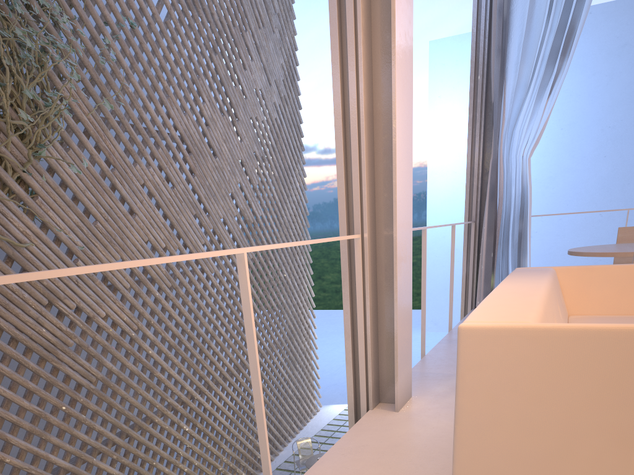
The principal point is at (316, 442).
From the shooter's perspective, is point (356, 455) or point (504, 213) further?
point (504, 213)

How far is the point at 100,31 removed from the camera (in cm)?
244

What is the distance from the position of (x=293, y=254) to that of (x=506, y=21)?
8.66 ft

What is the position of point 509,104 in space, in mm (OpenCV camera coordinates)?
(992, -1745, 2628)

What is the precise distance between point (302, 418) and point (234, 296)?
1787mm

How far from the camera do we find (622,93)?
708 centimetres

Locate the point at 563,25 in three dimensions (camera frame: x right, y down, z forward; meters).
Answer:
(1.16, -1.96, 2.40)

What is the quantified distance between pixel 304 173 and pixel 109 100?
276 cm

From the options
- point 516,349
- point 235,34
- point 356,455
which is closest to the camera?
point 516,349

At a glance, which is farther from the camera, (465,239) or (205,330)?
(205,330)

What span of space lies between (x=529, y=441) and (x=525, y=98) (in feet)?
8.40

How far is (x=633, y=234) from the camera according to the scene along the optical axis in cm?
258

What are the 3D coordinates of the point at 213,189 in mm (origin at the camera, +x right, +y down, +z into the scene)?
(-687, -1674, 3373)

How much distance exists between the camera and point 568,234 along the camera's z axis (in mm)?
7968

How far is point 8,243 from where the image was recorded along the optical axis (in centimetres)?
201

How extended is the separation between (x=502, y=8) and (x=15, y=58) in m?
2.07

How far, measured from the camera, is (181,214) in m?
3.04

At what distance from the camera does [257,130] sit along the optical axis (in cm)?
393

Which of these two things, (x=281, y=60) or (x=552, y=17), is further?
(x=281, y=60)

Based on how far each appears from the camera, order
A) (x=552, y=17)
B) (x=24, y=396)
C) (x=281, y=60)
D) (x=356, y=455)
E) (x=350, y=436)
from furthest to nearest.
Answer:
(x=281, y=60)
(x=552, y=17)
(x=24, y=396)
(x=350, y=436)
(x=356, y=455)

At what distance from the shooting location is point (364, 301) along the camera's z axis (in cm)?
141

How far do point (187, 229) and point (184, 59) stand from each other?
3.13 ft

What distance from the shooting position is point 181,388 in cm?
329
